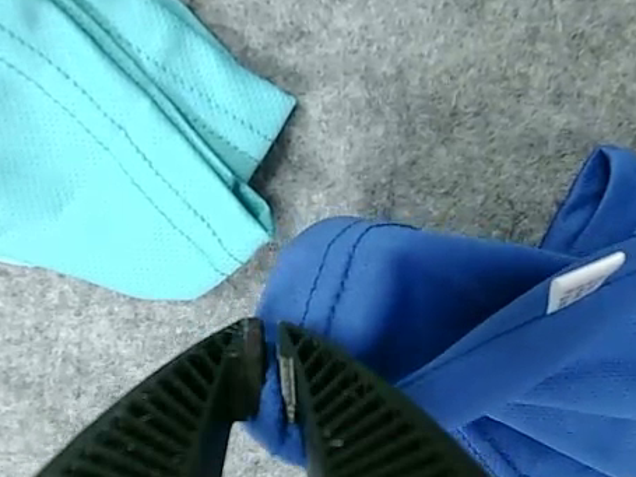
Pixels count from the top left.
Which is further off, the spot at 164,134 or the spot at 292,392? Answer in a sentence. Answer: Of the spot at 164,134 and the spot at 292,392, the more distant from the viewpoint is the spot at 164,134.
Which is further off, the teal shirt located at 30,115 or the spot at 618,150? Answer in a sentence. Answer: Of the teal shirt located at 30,115 and the spot at 618,150, the more distant from the viewpoint is the spot at 618,150.
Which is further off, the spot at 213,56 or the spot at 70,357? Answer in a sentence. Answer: Of the spot at 213,56 and the spot at 70,357, the more distant from the viewpoint is the spot at 70,357.
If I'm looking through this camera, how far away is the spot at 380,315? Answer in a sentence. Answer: Relative to the camera, the spot at 380,315 sits at a depth of 14.3 cm.
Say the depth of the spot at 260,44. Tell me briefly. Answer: The spot at 260,44 sits 16.4 cm from the camera.
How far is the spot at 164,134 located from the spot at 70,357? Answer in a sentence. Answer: A string stretched from the spot at 164,134 to the spot at 70,357 would measure 8.7 cm.
